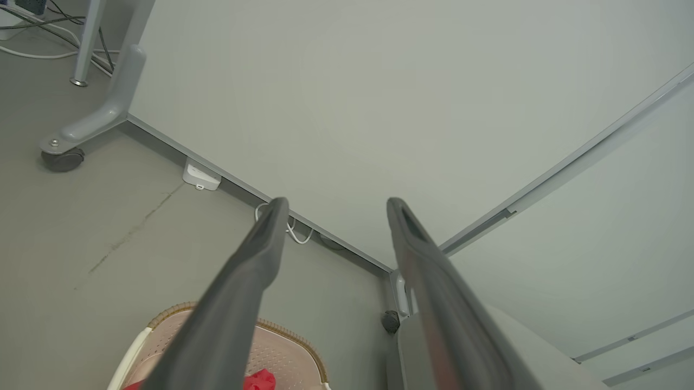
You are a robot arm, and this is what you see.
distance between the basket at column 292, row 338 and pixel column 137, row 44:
674 millimetres
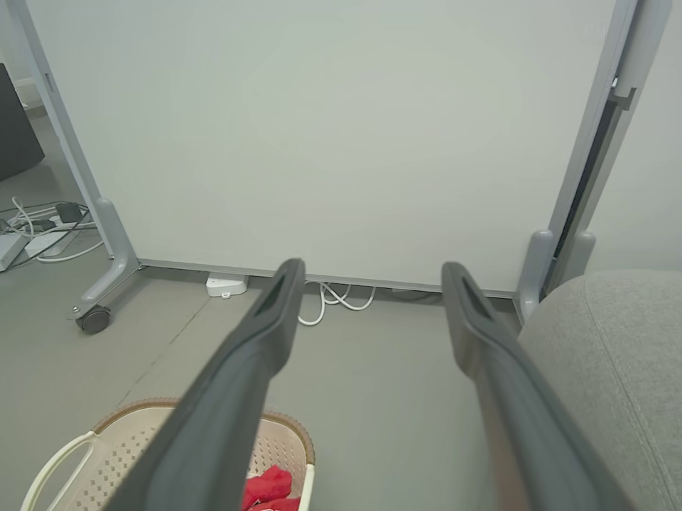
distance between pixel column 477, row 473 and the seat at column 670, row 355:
365 millimetres
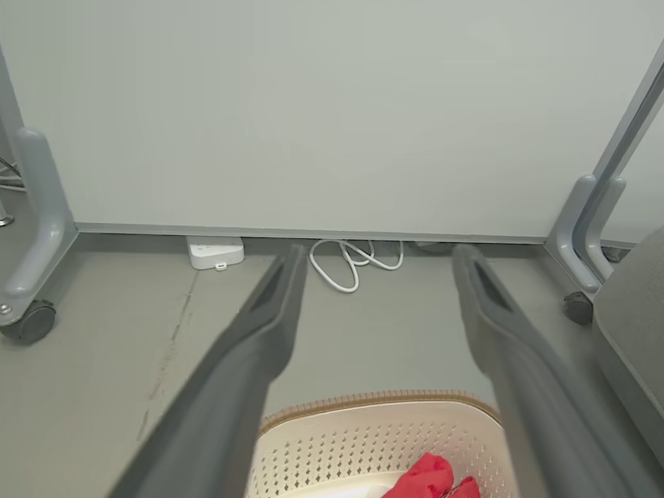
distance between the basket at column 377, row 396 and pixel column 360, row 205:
392 millimetres
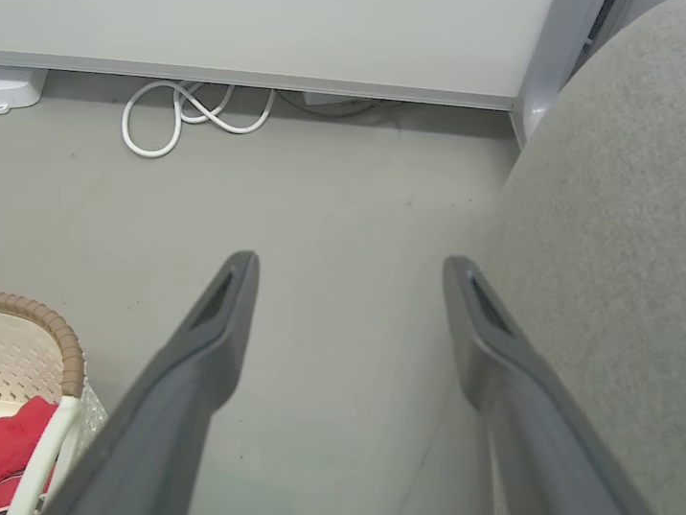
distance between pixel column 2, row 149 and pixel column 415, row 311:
551 millimetres
